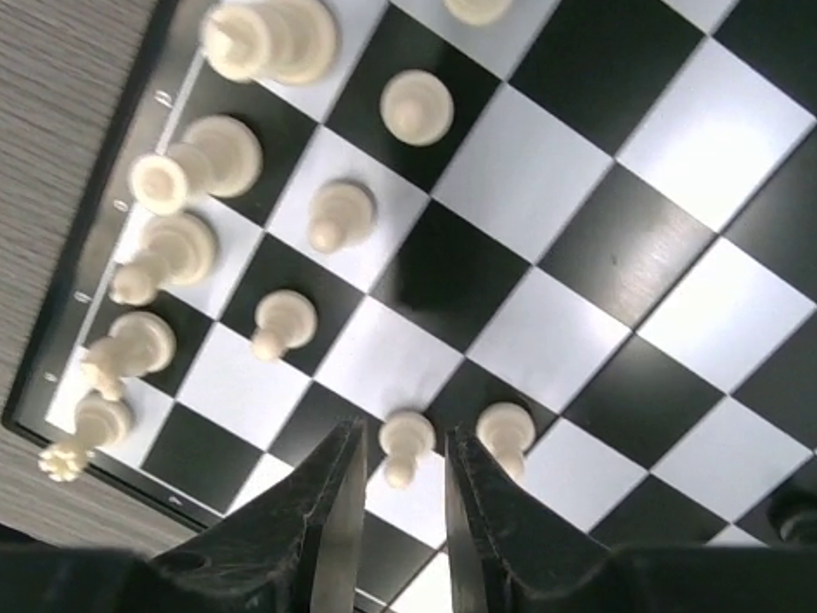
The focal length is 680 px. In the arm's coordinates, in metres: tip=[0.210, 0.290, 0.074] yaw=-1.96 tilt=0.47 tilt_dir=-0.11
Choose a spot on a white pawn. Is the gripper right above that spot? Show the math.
White pawn: pixel (407, 438)
Where the gripper would land: (426, 364)
Offset right in the picture ~ -0.005 m
Offset up in the picture ~ -0.020 m
Picture right, in the arm's axes = (cos(yaw), sin(yaw)) = (cos(-1.96), sin(-1.96)) = (-0.379, -0.925)
Picture up, in the arm's axes = (-sin(yaw), cos(yaw)) = (0.925, -0.379)
Move = offset right * picture right + offset up * picture up = -0.005 * (-0.379, -0.925) + (-0.020) * (0.925, -0.379) = (-0.017, 0.012) m
New position = tip + move = (0.210, 0.290) + (-0.017, 0.012) = (0.193, 0.302) m
Length of the move = sqrt((-0.017)**2 + 0.012**2) = 0.021 m
Lined up (within 0.02 m)? 0.021 >= 0.02, so no
